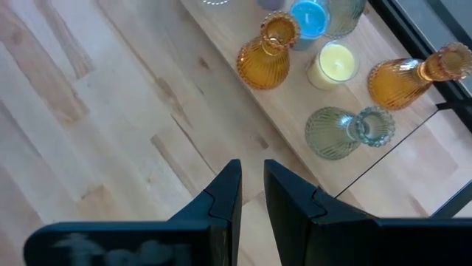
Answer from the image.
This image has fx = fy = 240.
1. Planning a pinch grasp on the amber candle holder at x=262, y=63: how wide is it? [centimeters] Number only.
5.3
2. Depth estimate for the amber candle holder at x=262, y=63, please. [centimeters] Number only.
27.4
